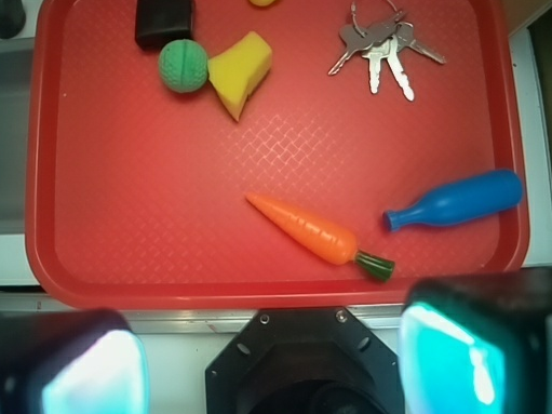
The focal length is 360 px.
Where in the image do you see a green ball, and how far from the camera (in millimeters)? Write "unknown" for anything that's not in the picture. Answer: column 184, row 63, 296 millimetres
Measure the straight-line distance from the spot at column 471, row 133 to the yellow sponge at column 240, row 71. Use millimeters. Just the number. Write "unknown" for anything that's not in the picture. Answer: 219
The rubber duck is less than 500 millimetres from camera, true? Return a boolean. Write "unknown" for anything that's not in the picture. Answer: unknown
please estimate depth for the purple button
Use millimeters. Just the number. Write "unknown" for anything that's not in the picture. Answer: unknown
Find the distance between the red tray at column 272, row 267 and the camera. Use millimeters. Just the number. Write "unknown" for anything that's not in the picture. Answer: 312
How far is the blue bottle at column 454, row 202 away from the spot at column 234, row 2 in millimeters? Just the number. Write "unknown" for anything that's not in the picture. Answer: 271
